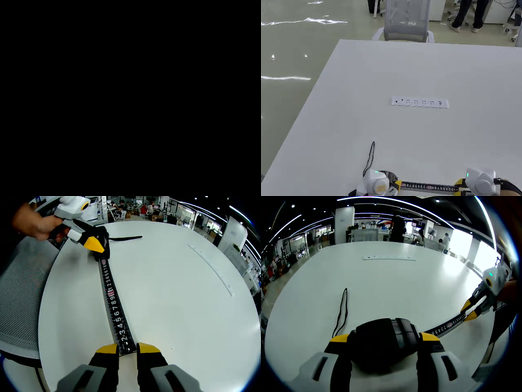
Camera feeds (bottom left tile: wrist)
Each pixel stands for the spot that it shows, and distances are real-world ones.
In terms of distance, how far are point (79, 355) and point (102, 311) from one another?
0.280 feet

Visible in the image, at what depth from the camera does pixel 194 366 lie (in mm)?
93

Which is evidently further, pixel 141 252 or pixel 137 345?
pixel 141 252

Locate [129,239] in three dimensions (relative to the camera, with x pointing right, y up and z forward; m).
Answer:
(-0.002, 0.202, 0.304)

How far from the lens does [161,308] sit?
0.155 meters

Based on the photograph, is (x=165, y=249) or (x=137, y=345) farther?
(x=165, y=249)

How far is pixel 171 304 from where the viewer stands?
0.160 metres

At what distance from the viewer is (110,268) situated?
210mm

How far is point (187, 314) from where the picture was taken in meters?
0.148

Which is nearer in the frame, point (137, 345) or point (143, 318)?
point (137, 345)

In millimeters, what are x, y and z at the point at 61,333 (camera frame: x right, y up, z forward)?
(-124, -69, 121)

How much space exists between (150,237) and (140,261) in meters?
0.200

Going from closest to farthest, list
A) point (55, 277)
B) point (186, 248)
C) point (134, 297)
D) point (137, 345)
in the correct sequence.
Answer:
point (137, 345) < point (134, 297) < point (55, 277) < point (186, 248)

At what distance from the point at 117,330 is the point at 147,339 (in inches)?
1.87

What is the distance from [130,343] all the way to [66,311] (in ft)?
0.436

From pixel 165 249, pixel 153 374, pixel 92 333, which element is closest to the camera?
pixel 153 374

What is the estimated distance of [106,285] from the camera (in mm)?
170

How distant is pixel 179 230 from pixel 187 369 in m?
0.787

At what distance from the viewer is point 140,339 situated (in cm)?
12.5

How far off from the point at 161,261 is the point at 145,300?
134 millimetres

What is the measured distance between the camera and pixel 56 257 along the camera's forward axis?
28.2 centimetres

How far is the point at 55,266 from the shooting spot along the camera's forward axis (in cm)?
23.2

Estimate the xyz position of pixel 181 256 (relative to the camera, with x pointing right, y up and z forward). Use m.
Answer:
(0.168, 0.126, 0.258)
